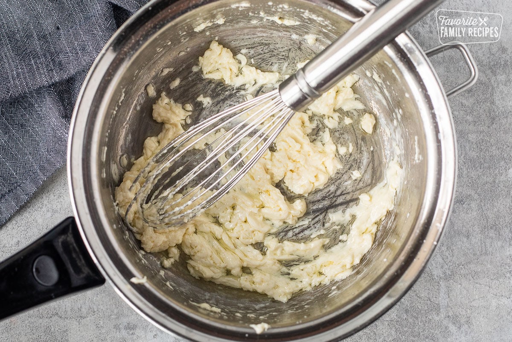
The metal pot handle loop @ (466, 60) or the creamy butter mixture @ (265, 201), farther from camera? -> The creamy butter mixture.
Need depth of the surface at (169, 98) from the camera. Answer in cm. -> 35.7 centimetres.
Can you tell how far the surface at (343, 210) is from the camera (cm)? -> 37.1 centimetres.
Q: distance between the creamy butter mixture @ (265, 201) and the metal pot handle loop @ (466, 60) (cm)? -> 15.3 centimetres.
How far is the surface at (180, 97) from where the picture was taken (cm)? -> 36.2 centimetres.
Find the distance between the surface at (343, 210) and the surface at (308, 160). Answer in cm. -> 4.4 centimetres.
